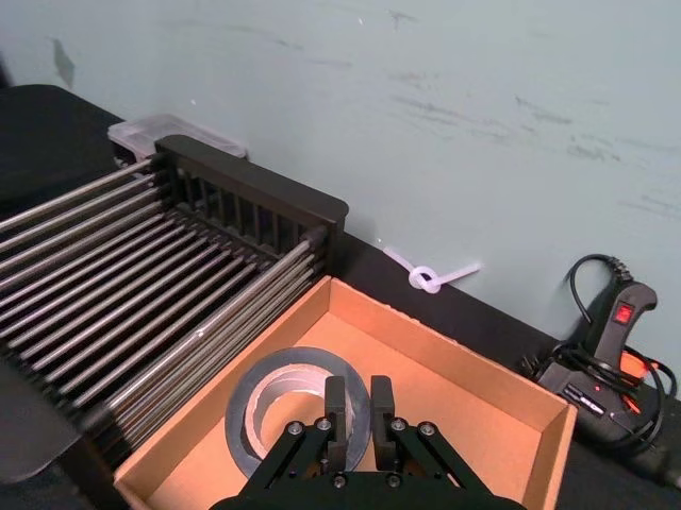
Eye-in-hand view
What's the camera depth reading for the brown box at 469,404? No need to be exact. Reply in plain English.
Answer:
Around 31 cm.
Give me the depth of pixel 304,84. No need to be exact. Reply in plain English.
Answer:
40 cm.
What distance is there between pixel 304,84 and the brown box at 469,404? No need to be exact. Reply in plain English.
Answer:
Close to 32 cm.
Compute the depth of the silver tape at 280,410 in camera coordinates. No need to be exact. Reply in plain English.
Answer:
30 cm, roughly.
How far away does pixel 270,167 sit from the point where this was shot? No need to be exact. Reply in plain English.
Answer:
Maybe 49 cm.
